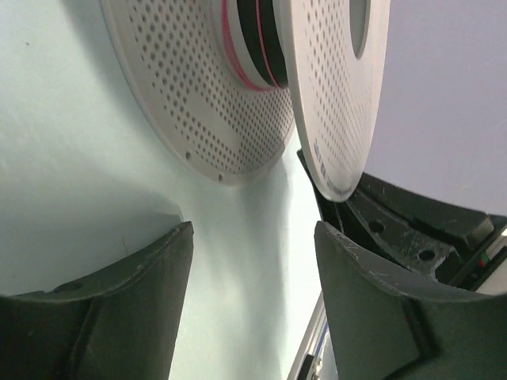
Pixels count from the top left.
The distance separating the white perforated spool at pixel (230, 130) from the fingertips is five centimetres.
